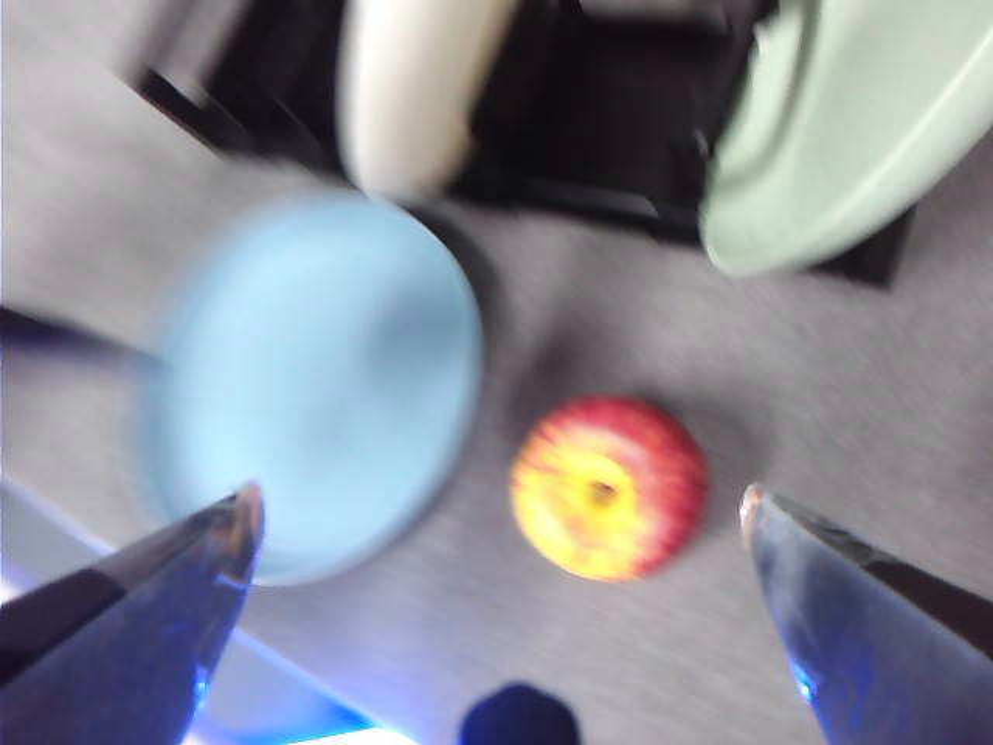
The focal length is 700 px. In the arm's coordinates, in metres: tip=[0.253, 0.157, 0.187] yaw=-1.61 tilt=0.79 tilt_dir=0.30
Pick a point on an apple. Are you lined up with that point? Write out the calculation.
Apple: pixel (608, 477)
Going straight down, the gripper lands at: (617, 566)
Offset right in the image ≈ 0.000 m
Offset up in the image ≈ 0.029 m
Image right, in the arm's axes = (cos(yaw), sin(yaw)) = (cos(-1.61), sin(-1.61)) = (-0.039, -0.999)
Image up, in the arm's axes = (-sin(yaw), cos(yaw)) = (0.999, -0.039)
Move = offset right × image right + offset up × image up = 0.000 × (-0.039, -0.999) + 0.029 × (0.999, -0.039) = (0.029, -0.001) m
Target = tip + move = (0.253, 0.157) + (0.029, -0.001) = (0.282, 0.156) m
Distance to move = √(0.029² + (-0.001)²) = 0.029 m
Lined up (within 0.02 m)? 0.029 ≥ 0.02, so no
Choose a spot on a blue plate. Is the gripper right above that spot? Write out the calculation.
Blue plate: pixel (318, 379)
Going straight down, the gripper lands at: (617, 566)
Offset right in the image ≈ -0.162 m
Offset up in the image ≈ 0.103 m
Image right, in the arm's axes = (cos(yaw), sin(yaw)) = (cos(-1.61), sin(-1.61)) = (-0.039, -0.999)
Image up, in the arm's axes = (-sin(yaw), cos(yaw)) = (0.999, -0.039)
Move = offset right × image right + offset up × image up = -0.162 × (-0.039, -0.999) + 0.103 × (0.999, -0.039) = (0.109, 0.158) m
Target = tip + move = (0.253, 0.157) + (0.109, 0.158) = (0.362, 0.315) m
Distance to move = √(0.109² + 0.158²) = 0.192 m
Lined up (within 0.02 m)? 0.192 ≥ 0.02, so no
